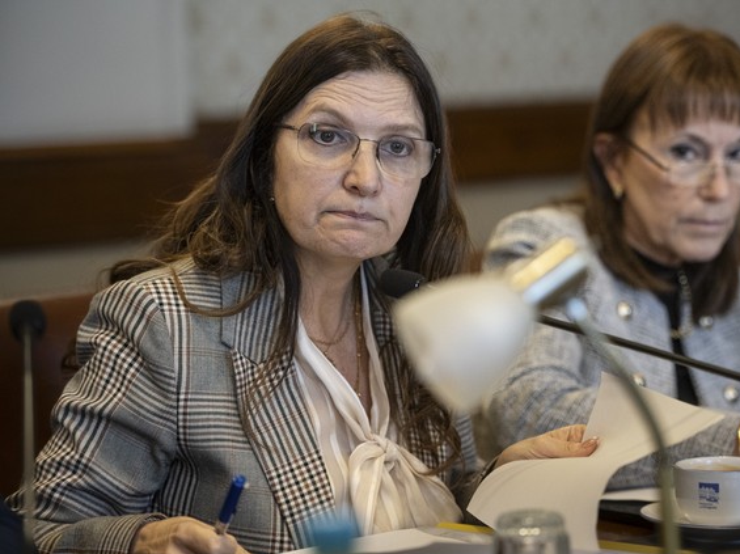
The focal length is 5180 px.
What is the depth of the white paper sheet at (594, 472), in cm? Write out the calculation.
Opposite edges: (468, 510), (726, 416)
True size ~ 20.7 cm
Apparent size = sqrt((726 - 468)**2 + (510 - 416)**2) = 275 px
Distance from the camera = focal length * true size / apparent size = 5180 * 20.7 / 275 = 389.9 cm
